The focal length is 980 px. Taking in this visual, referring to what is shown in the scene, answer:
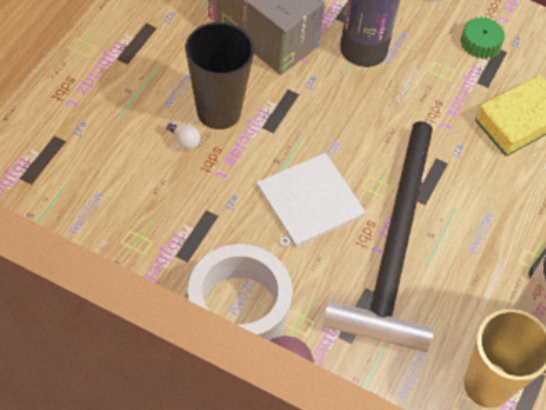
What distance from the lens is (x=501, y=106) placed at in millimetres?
1129

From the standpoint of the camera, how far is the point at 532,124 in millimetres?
1118

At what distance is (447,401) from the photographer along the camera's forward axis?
96.7cm

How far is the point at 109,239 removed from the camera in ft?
3.42

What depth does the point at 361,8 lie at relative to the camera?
1109 mm

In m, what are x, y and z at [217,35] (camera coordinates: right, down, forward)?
(-0.060, -0.183, 1.076)

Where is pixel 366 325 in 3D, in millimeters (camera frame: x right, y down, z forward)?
(94, 121, 980)

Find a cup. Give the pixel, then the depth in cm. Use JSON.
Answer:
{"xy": [219, 57], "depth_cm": 110.2}

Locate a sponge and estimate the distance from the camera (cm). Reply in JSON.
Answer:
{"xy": [523, 115], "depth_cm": 112.4}

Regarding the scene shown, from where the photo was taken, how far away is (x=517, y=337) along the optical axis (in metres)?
0.94

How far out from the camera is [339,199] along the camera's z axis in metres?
1.08

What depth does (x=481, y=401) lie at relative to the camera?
952 millimetres

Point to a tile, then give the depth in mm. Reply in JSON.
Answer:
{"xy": [310, 199], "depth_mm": 1074}
